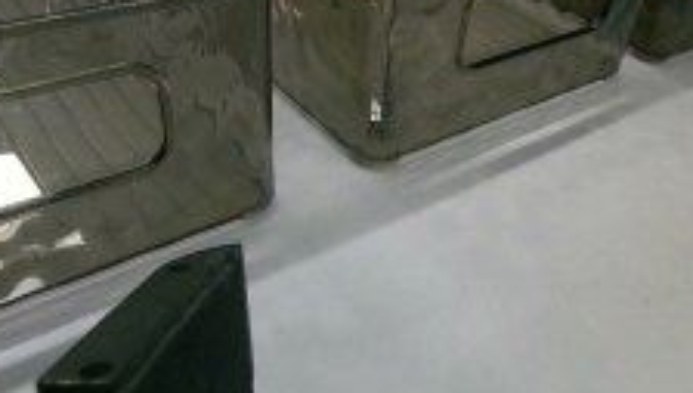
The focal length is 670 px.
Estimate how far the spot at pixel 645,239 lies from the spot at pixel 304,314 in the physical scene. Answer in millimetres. 120 millimetres
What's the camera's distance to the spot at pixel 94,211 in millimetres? 185 millimetres
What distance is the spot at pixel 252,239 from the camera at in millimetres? 215 millimetres
